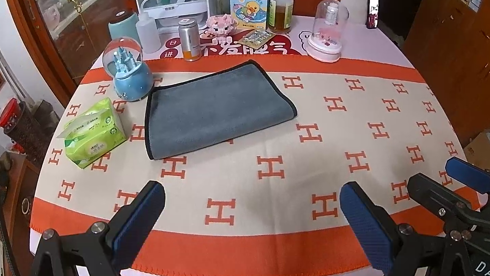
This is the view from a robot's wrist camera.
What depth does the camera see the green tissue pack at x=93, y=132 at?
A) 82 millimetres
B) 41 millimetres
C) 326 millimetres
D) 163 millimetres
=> C
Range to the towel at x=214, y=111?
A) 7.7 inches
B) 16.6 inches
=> B
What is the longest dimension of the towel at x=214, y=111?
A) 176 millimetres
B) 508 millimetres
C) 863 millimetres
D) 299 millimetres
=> D
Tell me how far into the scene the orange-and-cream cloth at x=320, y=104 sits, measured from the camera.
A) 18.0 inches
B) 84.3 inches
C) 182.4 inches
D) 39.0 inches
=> A
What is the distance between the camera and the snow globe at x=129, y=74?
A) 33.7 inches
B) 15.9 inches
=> B
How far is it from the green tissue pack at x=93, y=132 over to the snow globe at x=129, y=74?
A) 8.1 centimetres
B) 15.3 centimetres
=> B
